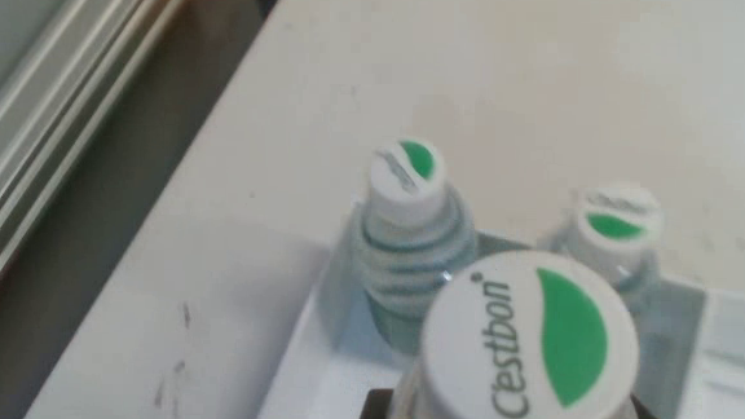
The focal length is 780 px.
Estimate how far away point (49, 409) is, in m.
0.489
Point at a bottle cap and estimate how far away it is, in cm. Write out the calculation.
Pixel: (527, 371)
Endpoints: (430, 313), (621, 408)
Span in pixels = √((621 - 430)² + (408 - 313)²) = 213 px
True span ≈ 3.4 cm
Depth = focal length · true span / span in pixels = 780 · 3.4 / 213 = 12.5 cm
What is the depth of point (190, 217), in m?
0.535
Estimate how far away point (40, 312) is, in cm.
64.8
